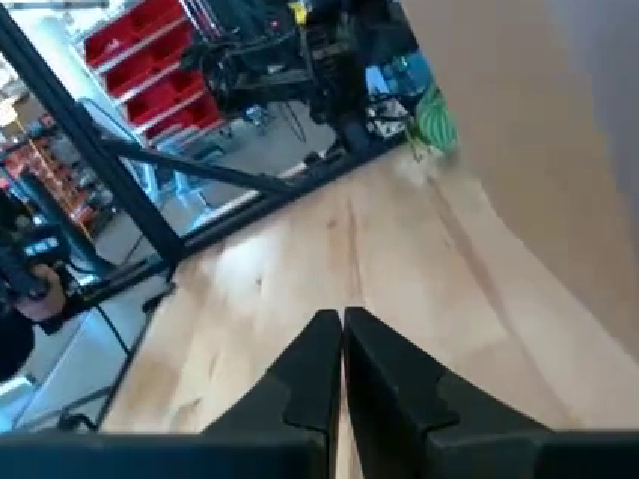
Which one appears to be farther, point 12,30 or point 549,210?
point 12,30

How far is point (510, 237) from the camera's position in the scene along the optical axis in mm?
406

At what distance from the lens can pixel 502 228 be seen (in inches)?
16.63

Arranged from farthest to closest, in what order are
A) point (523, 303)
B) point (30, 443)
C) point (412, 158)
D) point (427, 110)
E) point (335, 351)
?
1. point (412, 158)
2. point (427, 110)
3. point (523, 303)
4. point (335, 351)
5. point (30, 443)

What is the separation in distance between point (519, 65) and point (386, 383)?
0.174 meters

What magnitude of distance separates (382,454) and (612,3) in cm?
14.2

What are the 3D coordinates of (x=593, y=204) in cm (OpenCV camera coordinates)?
(11.1, -1.4, 20.2)

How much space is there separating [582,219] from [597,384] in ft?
0.316

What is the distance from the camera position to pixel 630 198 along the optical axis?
172 millimetres

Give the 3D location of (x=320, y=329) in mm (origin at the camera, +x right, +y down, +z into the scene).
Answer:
(0, 17, 91)

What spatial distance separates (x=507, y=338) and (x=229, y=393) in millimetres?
241

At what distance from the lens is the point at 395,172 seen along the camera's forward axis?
2.122 feet

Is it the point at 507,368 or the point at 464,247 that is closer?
the point at 507,368

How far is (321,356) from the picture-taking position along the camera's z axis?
78mm

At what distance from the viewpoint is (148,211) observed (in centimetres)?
77.8

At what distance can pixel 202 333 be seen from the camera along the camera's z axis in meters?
0.555

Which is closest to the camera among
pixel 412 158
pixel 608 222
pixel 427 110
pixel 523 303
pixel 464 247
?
pixel 608 222

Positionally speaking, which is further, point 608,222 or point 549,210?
point 549,210

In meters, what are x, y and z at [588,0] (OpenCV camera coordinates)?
(0.077, -0.068, 0.142)

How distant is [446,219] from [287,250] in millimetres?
220

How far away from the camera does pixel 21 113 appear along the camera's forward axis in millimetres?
4516

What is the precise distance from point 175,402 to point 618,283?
1.280ft

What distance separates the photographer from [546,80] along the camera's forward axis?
18.3 centimetres
